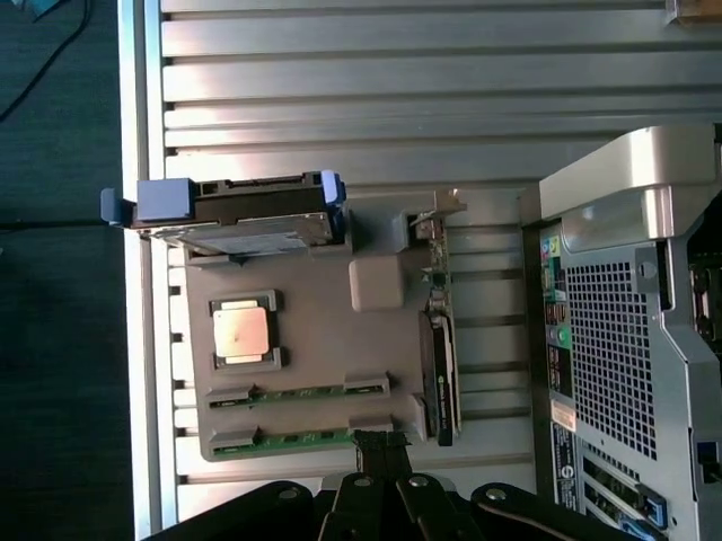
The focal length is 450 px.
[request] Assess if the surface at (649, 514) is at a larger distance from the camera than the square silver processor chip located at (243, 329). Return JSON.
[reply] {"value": false}
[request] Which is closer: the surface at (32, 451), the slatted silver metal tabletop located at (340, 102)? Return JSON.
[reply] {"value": "slatted silver metal tabletop located at (340, 102)"}
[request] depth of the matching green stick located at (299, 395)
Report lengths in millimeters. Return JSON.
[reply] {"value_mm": 360}
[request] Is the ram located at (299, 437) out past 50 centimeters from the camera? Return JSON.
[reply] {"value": false}
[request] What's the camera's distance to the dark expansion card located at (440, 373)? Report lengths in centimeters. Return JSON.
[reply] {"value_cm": 30.1}
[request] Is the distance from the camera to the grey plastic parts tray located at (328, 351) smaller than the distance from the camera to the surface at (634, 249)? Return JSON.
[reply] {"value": false}
